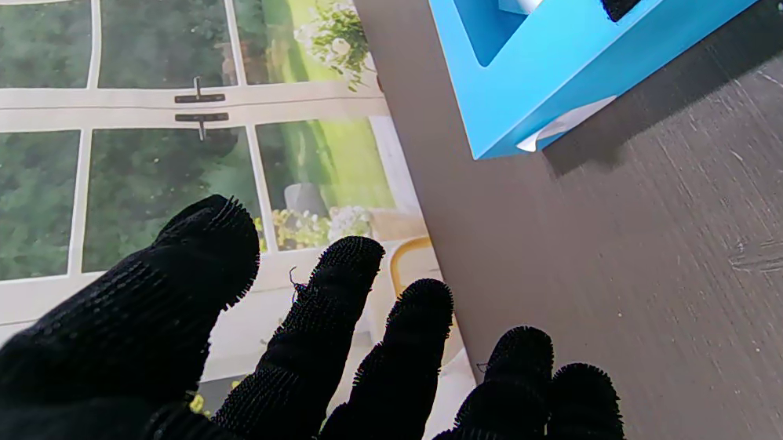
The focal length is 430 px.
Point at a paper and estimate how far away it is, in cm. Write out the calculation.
Position in the image: (574, 116)
Edges: (522, 149), (605, 98)
Span in pixels = √((605 − 522)² + (149 − 98)²) = 97 px
Physical span ≈ 5.9 cm
Distance from the camera = focal length × physical span / span in pixels = 430 × 5.9 / 97 = 26.2 cm
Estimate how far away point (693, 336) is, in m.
0.230
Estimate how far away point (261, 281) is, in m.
0.486
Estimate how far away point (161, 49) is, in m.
0.614
